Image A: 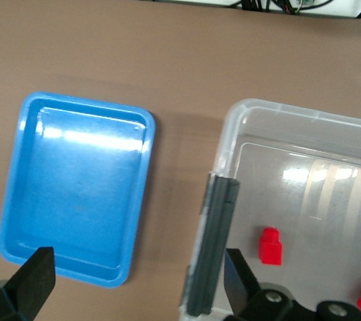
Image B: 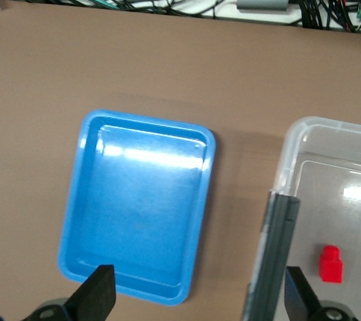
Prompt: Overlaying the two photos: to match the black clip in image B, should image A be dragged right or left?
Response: right

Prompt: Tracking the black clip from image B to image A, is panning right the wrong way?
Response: yes

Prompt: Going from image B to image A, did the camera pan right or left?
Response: right

